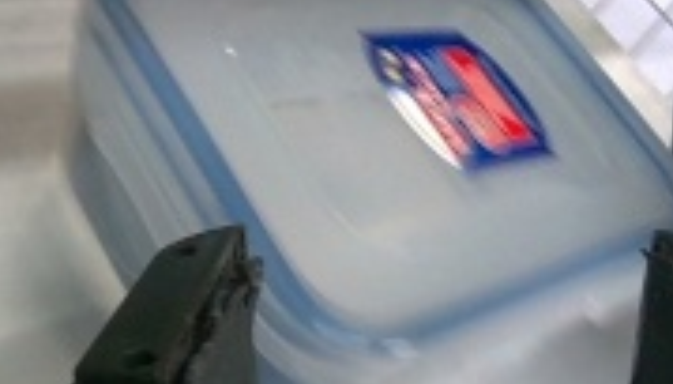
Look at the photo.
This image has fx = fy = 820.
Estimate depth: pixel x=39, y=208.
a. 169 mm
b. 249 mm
a. 169 mm

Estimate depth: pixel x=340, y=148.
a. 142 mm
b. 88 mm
a. 142 mm

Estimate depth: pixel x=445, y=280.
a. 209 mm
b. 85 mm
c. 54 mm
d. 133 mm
d. 133 mm

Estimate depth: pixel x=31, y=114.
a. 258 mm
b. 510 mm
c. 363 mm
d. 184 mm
d. 184 mm

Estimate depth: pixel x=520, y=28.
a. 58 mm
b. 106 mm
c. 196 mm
c. 196 mm

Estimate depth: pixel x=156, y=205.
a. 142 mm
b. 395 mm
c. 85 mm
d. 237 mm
a. 142 mm

